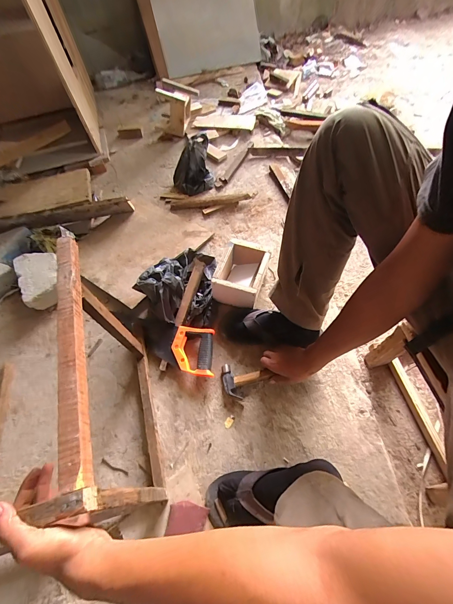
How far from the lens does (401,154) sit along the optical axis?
40.5cm

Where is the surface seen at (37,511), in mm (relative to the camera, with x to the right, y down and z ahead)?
(-198, 219, 294)

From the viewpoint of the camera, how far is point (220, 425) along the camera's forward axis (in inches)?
25.87

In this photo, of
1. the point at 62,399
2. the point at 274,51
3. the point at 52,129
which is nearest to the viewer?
the point at 62,399

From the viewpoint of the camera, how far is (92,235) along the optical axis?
0.953 metres

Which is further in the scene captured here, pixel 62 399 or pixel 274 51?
pixel 274 51

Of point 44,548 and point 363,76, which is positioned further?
point 363,76

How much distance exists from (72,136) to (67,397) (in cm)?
130.2

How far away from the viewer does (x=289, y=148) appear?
1.201 m

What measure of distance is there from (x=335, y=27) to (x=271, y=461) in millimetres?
2431

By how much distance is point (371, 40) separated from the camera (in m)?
1.708

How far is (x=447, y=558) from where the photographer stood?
0.148m

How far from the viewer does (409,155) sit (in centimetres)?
40.3

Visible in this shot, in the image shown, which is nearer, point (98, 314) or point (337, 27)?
point (98, 314)

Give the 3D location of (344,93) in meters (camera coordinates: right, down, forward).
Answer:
(0.618, -1.095, 1.475)

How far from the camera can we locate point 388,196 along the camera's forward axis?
43.2cm

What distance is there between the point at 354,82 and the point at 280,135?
2.233 ft

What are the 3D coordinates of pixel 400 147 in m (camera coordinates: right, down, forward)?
(0.251, -0.222, 0.404)

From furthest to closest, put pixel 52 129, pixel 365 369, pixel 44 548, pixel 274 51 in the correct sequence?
pixel 274 51 > pixel 52 129 > pixel 365 369 > pixel 44 548

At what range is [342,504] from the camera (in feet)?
1.250

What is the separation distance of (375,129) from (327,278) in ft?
0.837

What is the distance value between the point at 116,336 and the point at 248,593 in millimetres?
490

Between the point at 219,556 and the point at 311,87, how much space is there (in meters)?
1.902
